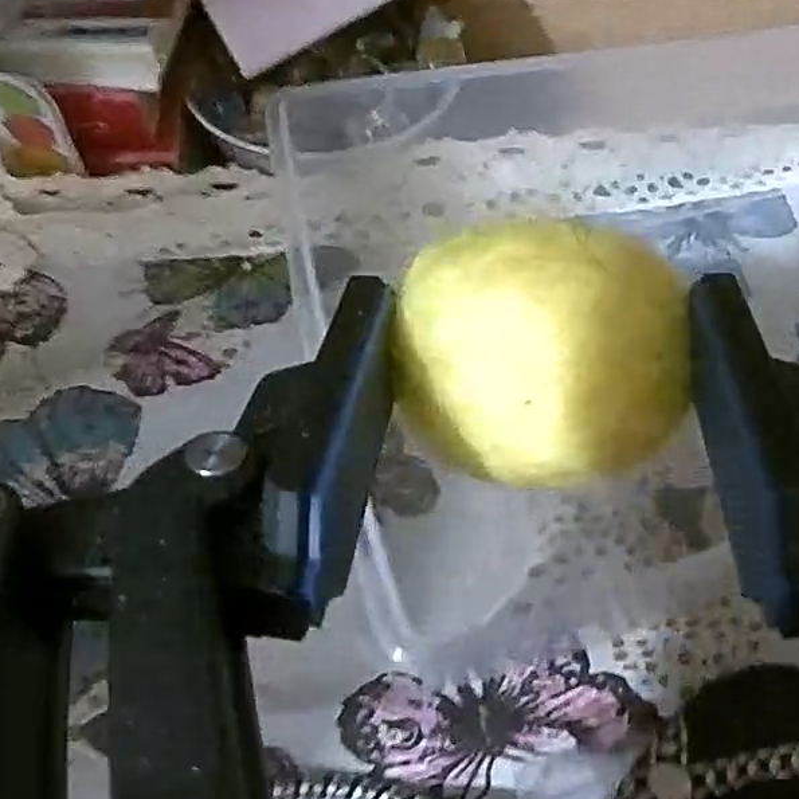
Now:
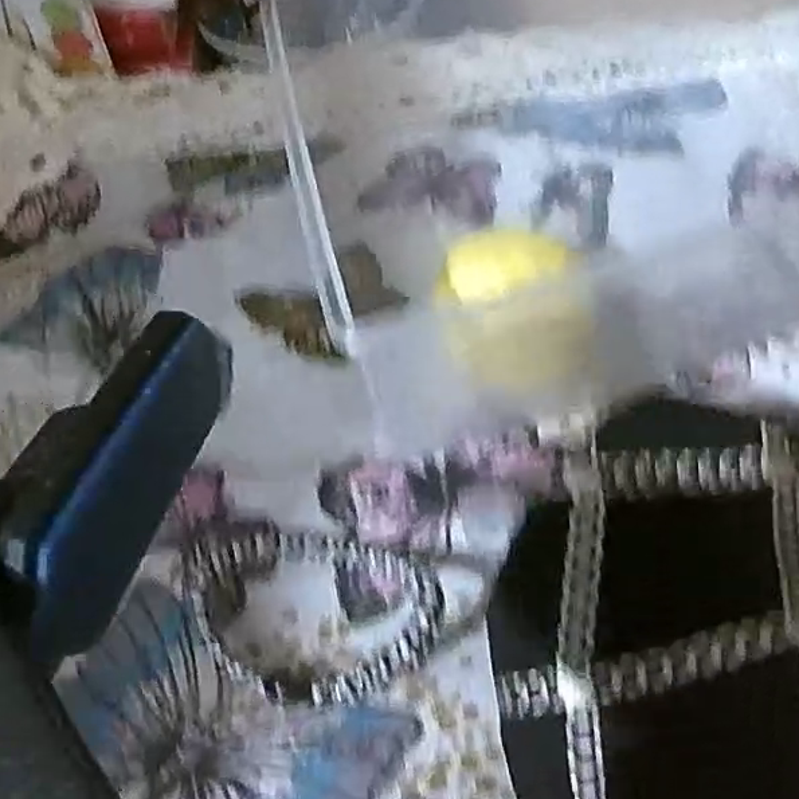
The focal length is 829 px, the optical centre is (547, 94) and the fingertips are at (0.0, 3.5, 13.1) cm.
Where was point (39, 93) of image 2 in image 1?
out of view
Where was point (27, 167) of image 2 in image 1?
out of view
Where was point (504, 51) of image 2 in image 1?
[550, 155]
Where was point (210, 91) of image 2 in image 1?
[198, 195]
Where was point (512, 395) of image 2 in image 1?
[558, 604]
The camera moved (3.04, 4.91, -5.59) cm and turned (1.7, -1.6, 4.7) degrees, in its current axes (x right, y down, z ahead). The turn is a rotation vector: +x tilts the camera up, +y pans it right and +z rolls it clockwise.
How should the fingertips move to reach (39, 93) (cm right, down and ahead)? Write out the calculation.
Same point in image 1: out of view, so can't triangulate
Depth ~ 27.0 cm
Right of the camera ~ -19.1 cm
Down from the camera ~ 0.0 cm
Offset = (right, down, depth) - fingertips = (-19.1, 0.0, 27.0) - (0.0, 3.5, 13.1) = (-19.1, -3.5, 13.9) cm
Between the fingers? no
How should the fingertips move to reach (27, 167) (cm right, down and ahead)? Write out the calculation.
Same point in image 1: out of view, so can't triangulate
Depth ~ 27.7 cm
Right of the camera ~ -20.3 cm
Down from the camera ~ 2.9 cm
Offset = (right, down, depth) - fingertips = (-20.3, 2.9, 27.7) - (0.0, 3.5, 13.1) = (-20.3, -0.6, 14.6) cm
Between the fingers? no
